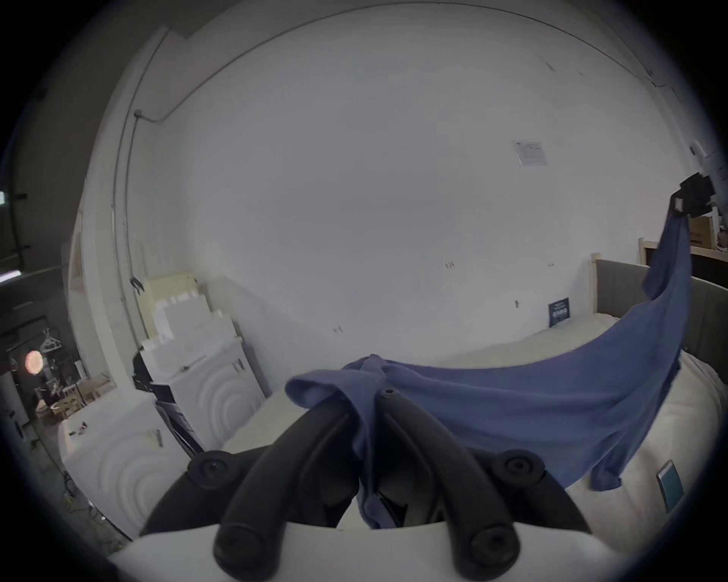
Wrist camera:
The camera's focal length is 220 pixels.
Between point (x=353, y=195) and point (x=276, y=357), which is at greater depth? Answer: point (x=276, y=357)
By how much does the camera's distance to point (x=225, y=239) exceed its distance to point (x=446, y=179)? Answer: about 25.8 cm
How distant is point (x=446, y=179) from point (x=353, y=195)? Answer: about 46.8 cm
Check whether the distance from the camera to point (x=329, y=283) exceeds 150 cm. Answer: nope
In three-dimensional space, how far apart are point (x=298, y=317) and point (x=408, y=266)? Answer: about 66.4 cm
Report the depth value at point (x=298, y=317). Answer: about 118.2 cm
